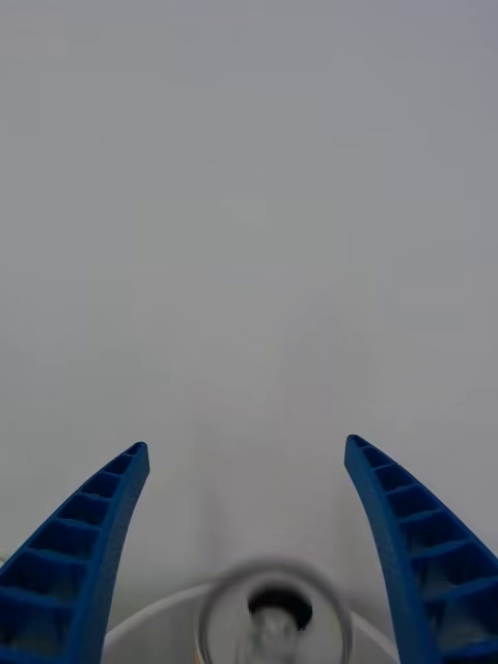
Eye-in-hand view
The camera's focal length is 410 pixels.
Q: What's the depth of the spot at pixel (231, 497) in this frame?
1) 0.346m
2) 0.101m
3) 0.152m
4) 0.230m
A: 4
Q: What's the z-distance of the spot at pixel (270, 2) from the camera?
1) 0.733m
2) 0.196m
3) 0.379m
4) 1.418m
A: 2
Q: what is distance of the spot at pixel (190, 153) to the camera
1) 0.134m
2) 0.330m
3) 0.085m
4) 0.210m
A: 4
